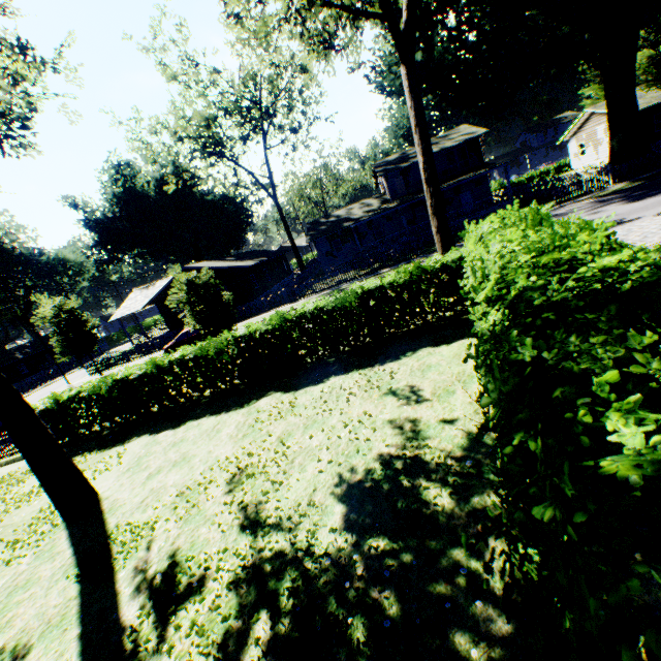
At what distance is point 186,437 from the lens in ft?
35.0

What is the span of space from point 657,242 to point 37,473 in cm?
1975

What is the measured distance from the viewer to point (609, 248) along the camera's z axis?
14.2 feet

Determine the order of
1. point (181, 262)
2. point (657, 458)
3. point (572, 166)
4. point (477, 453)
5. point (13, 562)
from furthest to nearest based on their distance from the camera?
point (181, 262), point (572, 166), point (13, 562), point (477, 453), point (657, 458)

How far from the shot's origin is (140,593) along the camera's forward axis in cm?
543

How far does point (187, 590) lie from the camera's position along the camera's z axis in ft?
16.9

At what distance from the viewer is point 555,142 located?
77.1 metres

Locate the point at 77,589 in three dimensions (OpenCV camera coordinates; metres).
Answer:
(-4.63, 4.74, 6.06)

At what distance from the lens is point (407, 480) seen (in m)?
5.51

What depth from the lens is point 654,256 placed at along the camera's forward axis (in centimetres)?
297

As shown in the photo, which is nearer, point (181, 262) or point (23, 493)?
point (23, 493)

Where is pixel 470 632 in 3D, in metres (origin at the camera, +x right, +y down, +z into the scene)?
(1.43, 3.09, 3.38)

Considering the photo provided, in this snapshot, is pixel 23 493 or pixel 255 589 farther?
pixel 23 493

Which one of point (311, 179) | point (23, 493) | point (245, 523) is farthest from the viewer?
point (311, 179)

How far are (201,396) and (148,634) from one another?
8971mm

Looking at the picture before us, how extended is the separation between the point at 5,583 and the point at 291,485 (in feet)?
21.7

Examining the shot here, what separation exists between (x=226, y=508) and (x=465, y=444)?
479 cm

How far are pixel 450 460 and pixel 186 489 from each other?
6.05 m

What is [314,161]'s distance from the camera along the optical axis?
64.1m

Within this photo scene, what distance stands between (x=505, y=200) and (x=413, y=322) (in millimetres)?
28610

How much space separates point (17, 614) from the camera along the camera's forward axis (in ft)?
19.8

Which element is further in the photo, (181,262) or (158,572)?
(181,262)

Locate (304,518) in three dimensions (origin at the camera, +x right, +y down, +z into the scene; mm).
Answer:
(-448, 3204, 5617)
